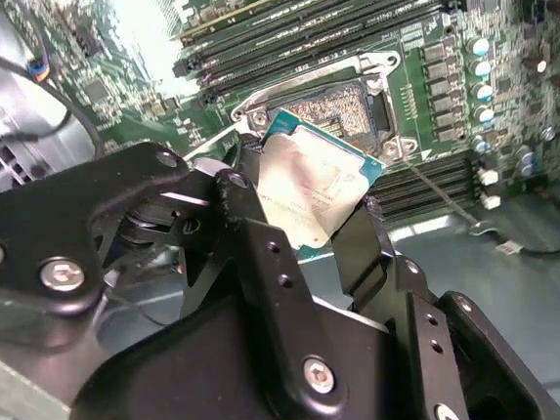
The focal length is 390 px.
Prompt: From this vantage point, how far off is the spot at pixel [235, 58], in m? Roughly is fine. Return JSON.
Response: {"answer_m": 0.22}

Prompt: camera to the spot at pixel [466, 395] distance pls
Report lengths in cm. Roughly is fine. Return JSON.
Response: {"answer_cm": 10}

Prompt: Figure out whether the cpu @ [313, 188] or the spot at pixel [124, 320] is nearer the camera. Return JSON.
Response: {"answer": "cpu @ [313, 188]"}

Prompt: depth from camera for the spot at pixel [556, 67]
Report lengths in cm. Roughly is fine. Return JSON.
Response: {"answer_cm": 22}

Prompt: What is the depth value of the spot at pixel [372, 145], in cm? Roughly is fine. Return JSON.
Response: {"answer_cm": 24}

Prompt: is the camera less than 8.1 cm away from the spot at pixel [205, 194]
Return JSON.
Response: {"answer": false}

